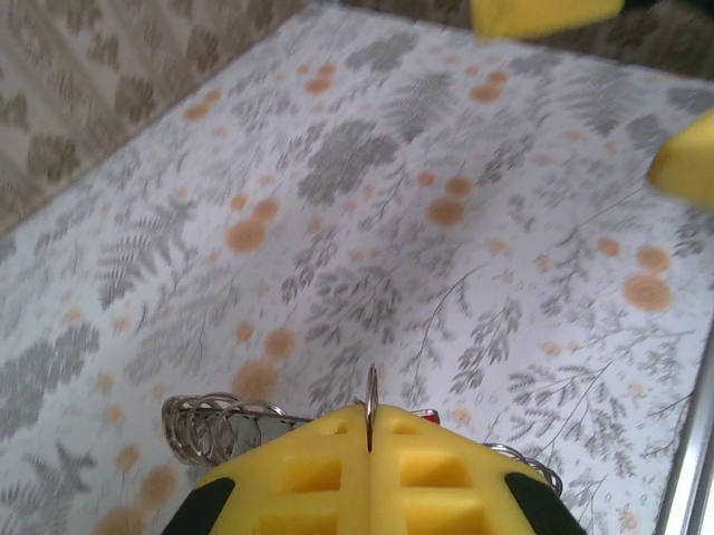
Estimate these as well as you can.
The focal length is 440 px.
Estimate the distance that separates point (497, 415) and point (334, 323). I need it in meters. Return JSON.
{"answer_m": 0.162}

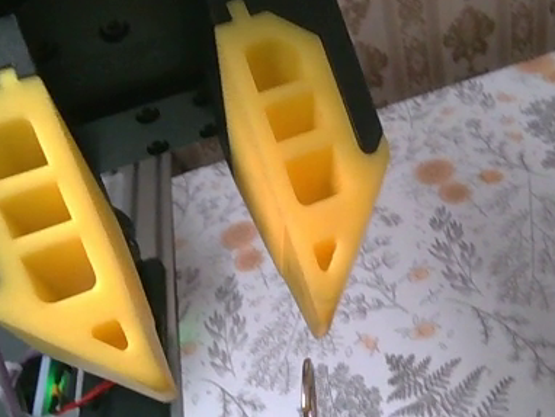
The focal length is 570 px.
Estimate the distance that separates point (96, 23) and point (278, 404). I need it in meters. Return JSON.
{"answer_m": 0.333}

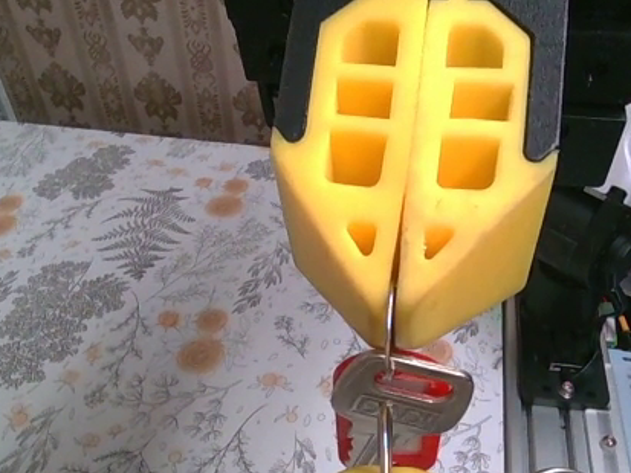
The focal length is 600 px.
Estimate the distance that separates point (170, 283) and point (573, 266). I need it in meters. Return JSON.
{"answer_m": 0.368}

